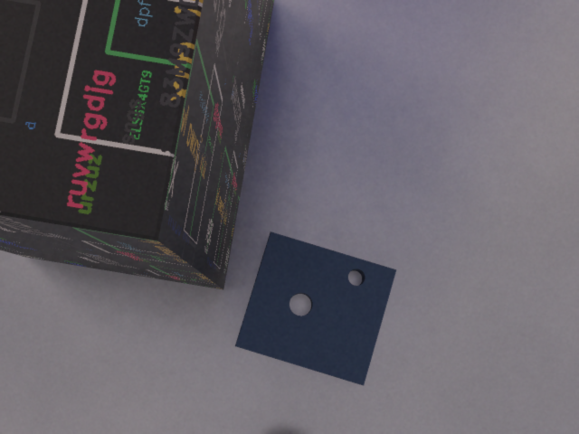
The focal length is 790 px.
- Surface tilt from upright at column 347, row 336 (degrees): 90
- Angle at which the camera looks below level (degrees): 82
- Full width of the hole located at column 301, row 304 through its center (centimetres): 1
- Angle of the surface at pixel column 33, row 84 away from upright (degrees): 90
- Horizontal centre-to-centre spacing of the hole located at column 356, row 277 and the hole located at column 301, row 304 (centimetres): 3
